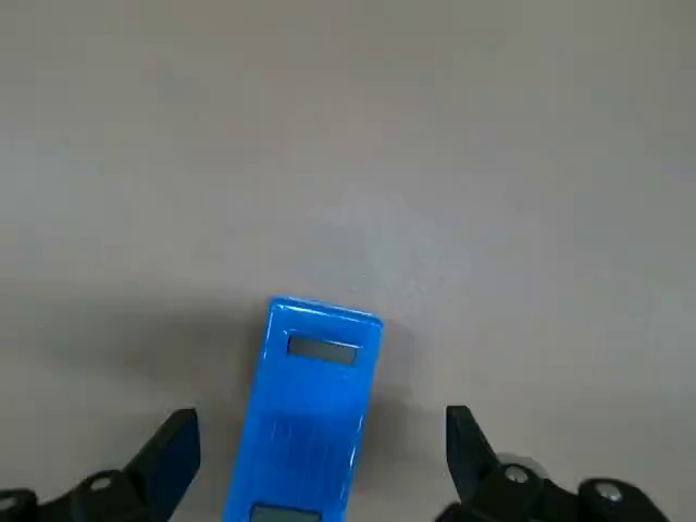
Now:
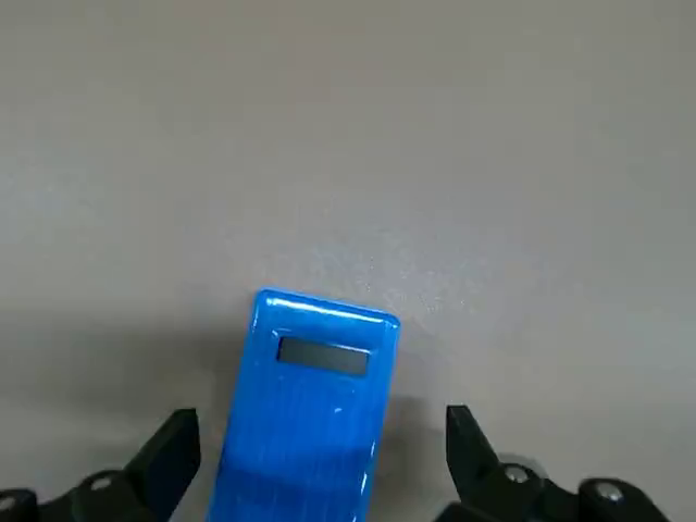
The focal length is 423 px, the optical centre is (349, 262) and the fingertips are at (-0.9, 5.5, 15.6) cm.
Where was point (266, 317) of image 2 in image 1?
[278, 319]
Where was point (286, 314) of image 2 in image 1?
[295, 317]
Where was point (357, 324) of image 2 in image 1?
[349, 325]
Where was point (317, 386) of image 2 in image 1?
[317, 374]
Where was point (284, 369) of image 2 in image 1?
[292, 360]
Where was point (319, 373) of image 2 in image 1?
[318, 363]
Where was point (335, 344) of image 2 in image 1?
[332, 341]
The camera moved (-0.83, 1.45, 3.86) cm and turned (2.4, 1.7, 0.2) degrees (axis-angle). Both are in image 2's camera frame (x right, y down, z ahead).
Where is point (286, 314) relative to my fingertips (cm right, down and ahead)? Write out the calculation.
In image 1: (295, 317)
Lens distortion: small
Corrected for the turn = (295, 317) rotated by (-2.4, -1.7, -0.2) degrees = (282, 336)
Shift in y = 336 - 314 = 22 px
Pixels from centre = 336 - 262 = 74 px
Depth = (focal length * move down - pixels from centre * move ahead) / shift = (423 * 1.45 - 74 * 3.86) / 22 = (613.35 - 285.64) / 22 = 327.71 / 22 = 14.9 cm
Right of the camera = (x - centre x) * depth / focal length = (286 - 349) * 14.9 / 423 = -2.2 cm
Down from the camera = (y - centre y) * depth / focal length = (314 - 262) * 14.9 / 423 = 1.8 cm
From the fingertips = (right, down, depth) - fingertips = (-2.2, 1.8, 14.9) - (-0.9, 5.5, 15.6) = (-1.3, -3.7, -0.7) cm
Would closing now pinch that exact spot? no
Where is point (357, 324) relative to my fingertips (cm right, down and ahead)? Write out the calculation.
In image 1: (349, 325)
Lens distortion: small
Corrected for the turn = (349, 325) rotated by (-2.4, -1.7, -0.2) degrees = (337, 343)
Shift in x = 337 - 357 = -20 px
Pixels from centre = 337 - 349 = -12 px
Depth = (focal length * move right - pixels from centre * move ahead) / shift = (423 * (-0.83) - (-12) * 3.86) / (-20) = (-351.09 - (-46.32)) / (-20) = -304.77 / (-20) = 15.2 cm
Right of the camera = (x - centre x) * depth / focal length = (357 - 349) * 15.2 / 423 = 0.3 cm
Down from the camera = (y - centre y) * depth / focal length = (324 - 262) * 15.2 / 423 = 2.2 cm
From the fingertips = (right, down, depth) - fingertips = (0.3, 2.2, 15.2) - (-0.9, 5.5, 15.6) = (1.2, -3.3, -0.4) cm
Would closing now pinch that exact spot? no
